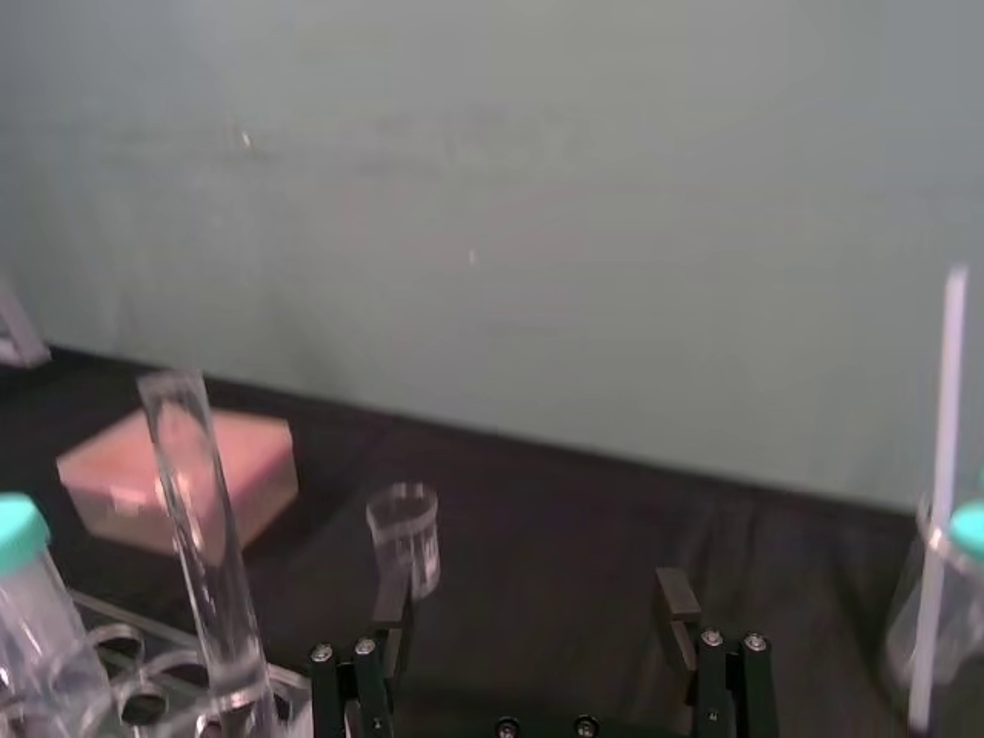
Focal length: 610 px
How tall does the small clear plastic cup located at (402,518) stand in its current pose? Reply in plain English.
It's 2.1 inches tall.

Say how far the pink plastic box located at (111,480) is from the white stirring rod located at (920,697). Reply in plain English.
Roughly 17.3 inches in a straight line.

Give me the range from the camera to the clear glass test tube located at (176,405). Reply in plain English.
I'd say 7.0 inches.

